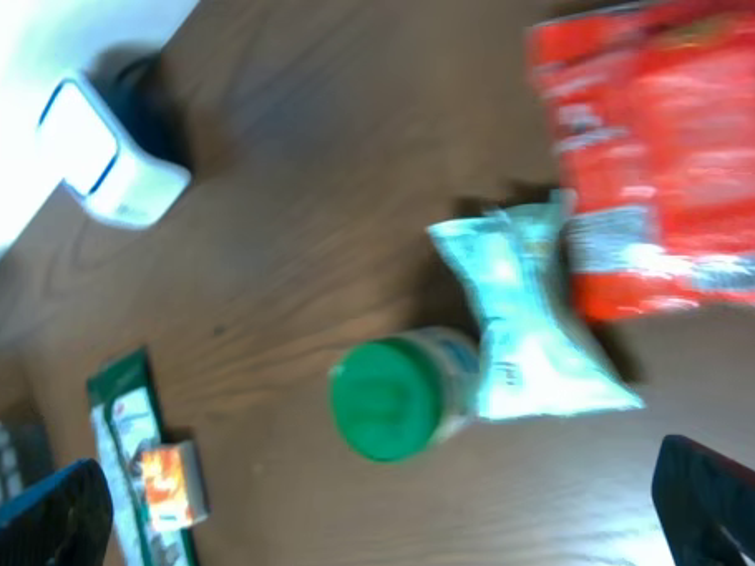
the packet seen at [548, 375] forward offset from fingertips along the tool axis (centimeters):
17.4
the packet seen at [548, 375] L-R distance from jaws (centimeters; count right as positive):
9.5
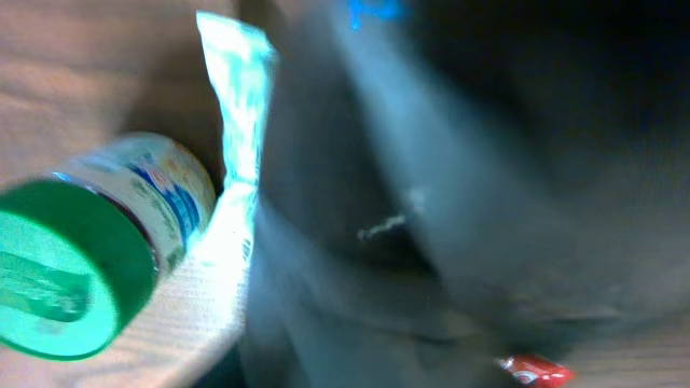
the green lid forward offset from fingertips along the tool axis (centimeters):
1.9
the green lid L-R distance from jaws (centimeters; positive means right):
-8.5
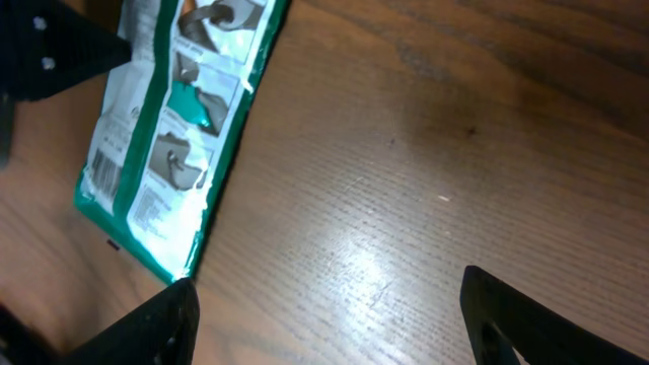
the packet forward offset from fingertips along the tool axis (centimeters):
14.0
the packet L-R distance from jaws (centimeters; count right as positive):
-9.2
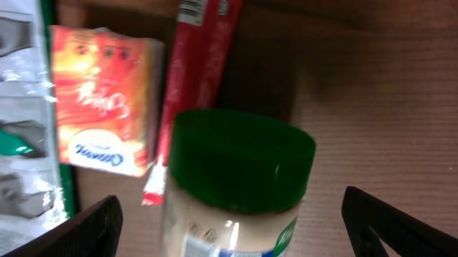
the red snack bag seen at [207, 17] forward offset from fingertips along the tool axis (centimeters):
6.1
the red snack bag seen at [207, 17] L-R distance from jaws (centimeters; positive means right):
-1.0
